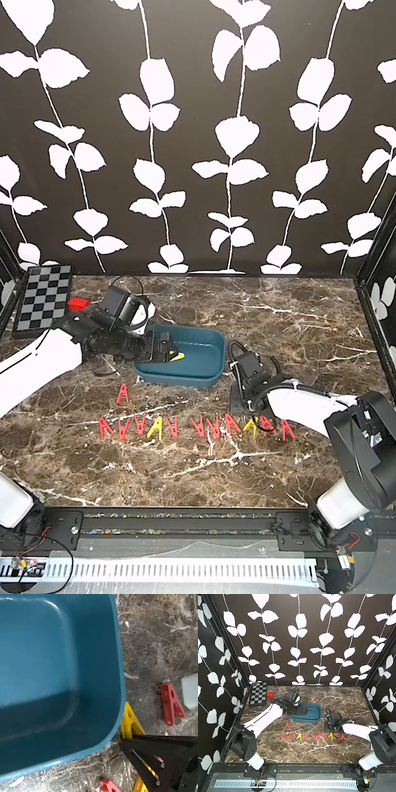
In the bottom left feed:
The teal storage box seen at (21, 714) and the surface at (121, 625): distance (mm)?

179 millimeters

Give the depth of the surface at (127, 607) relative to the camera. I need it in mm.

360 millimeters

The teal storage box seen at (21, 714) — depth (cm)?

25.1 centimeters

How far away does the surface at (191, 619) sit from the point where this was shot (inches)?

17.5 inches

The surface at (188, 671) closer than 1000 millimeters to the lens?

Yep

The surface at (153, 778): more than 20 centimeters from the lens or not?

Yep

